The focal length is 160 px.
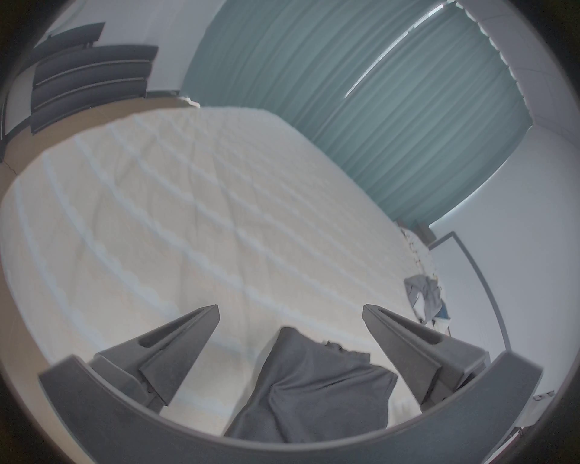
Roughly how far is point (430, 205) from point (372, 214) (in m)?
1.150

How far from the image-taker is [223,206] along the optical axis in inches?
10.61

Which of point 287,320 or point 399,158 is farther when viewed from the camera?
point 399,158

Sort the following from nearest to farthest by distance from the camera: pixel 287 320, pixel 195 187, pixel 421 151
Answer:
pixel 287 320, pixel 195 187, pixel 421 151

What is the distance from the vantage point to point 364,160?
1344 millimetres

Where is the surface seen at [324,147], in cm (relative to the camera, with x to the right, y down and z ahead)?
(34.5, -80.9, 137.3)

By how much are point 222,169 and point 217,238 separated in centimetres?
17.9

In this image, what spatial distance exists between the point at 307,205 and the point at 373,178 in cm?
133.0

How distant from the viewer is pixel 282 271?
0.892ft

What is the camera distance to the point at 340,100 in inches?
42.10

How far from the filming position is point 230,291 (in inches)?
7.76

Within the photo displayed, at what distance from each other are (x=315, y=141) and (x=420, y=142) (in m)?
1.006

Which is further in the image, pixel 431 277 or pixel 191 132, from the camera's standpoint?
pixel 431 277

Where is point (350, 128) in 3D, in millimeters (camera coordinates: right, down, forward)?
(557, -930, 1201)

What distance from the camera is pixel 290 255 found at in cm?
30.4

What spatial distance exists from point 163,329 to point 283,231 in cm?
28.3

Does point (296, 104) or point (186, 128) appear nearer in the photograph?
point (186, 128)

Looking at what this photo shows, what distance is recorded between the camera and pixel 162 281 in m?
0.149

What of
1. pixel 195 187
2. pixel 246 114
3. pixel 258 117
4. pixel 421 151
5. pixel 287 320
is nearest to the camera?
pixel 287 320

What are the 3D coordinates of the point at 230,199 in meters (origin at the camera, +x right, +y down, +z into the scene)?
(-0.111, -0.062, 0.288)

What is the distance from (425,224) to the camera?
1538 mm

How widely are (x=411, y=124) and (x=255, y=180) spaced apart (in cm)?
157.0

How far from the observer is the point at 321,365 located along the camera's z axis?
0.580ft
